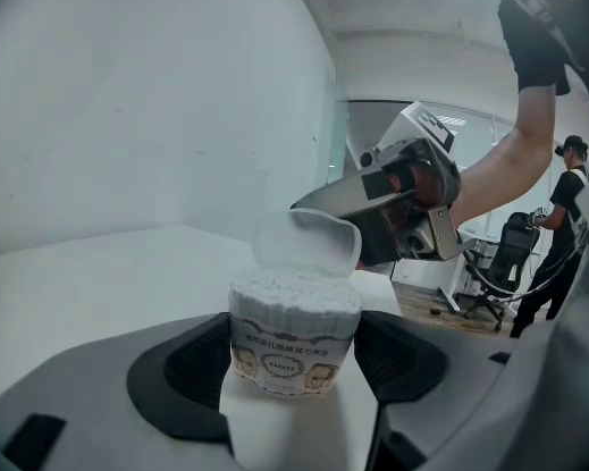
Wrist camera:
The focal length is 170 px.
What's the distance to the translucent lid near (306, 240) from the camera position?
Roughly 124 mm.
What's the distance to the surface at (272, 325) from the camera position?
Roughly 67 mm.
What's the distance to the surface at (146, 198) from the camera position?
Roughly 383 mm.
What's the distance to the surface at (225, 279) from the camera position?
Roughly 240 mm.
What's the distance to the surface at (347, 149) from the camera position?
Roughly 2163 mm.
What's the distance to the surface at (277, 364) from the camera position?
Roughly 72 mm.
